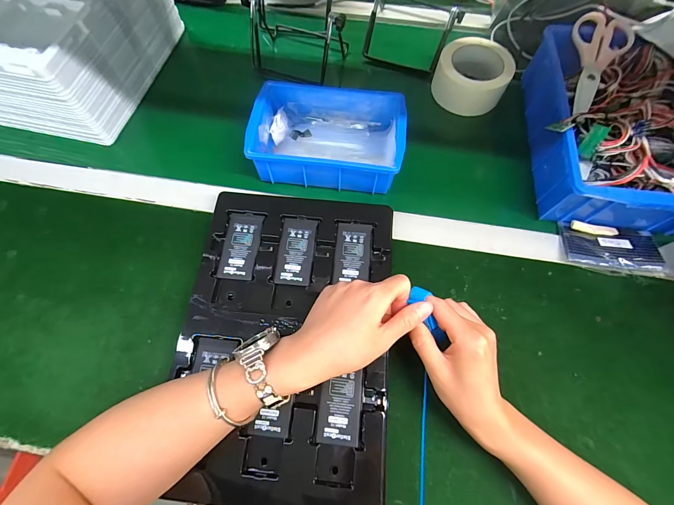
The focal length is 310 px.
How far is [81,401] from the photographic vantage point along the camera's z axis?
0.335 meters

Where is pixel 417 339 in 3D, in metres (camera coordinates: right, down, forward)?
(0.077, 0.083, 0.295)

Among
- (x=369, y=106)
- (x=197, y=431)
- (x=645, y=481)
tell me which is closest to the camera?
(x=197, y=431)

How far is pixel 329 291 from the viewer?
30.9 centimetres

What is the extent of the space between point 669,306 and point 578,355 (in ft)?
0.463

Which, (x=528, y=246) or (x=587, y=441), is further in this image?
(x=528, y=246)

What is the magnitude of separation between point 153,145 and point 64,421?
0.419m

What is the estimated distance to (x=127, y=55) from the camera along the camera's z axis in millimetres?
462

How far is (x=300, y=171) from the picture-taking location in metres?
0.415

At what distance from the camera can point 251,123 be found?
40.4cm

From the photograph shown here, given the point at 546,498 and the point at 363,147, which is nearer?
the point at 546,498

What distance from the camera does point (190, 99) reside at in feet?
1.744

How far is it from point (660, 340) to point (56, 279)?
733 mm

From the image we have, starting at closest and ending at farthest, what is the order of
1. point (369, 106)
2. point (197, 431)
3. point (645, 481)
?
point (197, 431), point (645, 481), point (369, 106)

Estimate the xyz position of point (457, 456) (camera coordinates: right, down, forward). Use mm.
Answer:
(124, 210, 318)

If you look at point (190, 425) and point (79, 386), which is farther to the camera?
point (79, 386)

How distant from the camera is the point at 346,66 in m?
0.554

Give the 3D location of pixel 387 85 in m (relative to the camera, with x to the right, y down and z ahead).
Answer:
(0.091, -0.299, 0.553)

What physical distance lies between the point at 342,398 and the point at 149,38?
0.603 metres

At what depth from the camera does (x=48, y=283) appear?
1.273ft

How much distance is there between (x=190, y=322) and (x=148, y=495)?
15.4cm

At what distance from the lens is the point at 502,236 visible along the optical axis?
0.412 m

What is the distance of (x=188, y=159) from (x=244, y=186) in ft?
0.349
